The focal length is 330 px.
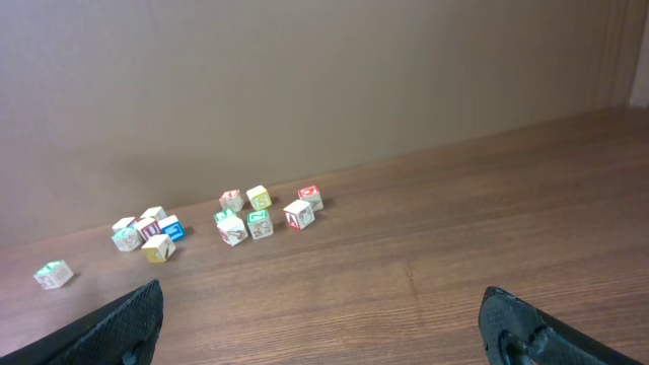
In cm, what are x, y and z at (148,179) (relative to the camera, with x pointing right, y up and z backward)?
(-33.6, 0.3, -63.6)

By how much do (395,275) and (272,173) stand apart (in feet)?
1.16

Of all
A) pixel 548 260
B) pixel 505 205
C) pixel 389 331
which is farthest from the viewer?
pixel 505 205

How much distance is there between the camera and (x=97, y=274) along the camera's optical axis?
50.4 cm

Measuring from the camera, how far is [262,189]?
1.846ft

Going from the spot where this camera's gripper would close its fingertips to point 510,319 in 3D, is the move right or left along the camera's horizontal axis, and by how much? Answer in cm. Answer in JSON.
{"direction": "right", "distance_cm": 4.6}

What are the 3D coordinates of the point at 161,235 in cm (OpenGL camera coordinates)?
(-24.4, -8.3, -50.1)

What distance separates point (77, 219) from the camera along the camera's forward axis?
670 mm

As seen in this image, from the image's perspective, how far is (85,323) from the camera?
0.07 metres

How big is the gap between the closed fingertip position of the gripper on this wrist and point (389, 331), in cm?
23.0

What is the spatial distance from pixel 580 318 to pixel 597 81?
51.1cm

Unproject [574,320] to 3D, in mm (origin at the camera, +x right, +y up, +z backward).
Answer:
(202, -112, -260)

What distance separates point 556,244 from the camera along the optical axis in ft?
1.10

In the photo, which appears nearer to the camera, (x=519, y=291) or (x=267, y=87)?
(x=519, y=291)

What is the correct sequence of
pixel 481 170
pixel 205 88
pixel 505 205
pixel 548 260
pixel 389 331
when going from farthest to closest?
pixel 205 88, pixel 481 170, pixel 505 205, pixel 548 260, pixel 389 331

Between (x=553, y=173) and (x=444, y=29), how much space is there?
0.28 m

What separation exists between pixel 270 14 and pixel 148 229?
40.6cm

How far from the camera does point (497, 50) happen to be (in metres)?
0.55

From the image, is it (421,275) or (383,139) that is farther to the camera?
(383,139)

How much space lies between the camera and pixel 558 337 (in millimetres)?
65

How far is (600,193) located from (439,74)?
295 millimetres

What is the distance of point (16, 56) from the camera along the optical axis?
0.53 m

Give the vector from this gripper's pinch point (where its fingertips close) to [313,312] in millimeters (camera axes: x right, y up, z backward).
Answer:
(-8, -98, -238)

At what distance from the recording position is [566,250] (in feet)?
1.06

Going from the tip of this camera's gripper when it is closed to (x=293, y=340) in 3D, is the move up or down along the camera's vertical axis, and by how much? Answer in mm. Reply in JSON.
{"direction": "down", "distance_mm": 115}

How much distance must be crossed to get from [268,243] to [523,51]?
0.53m
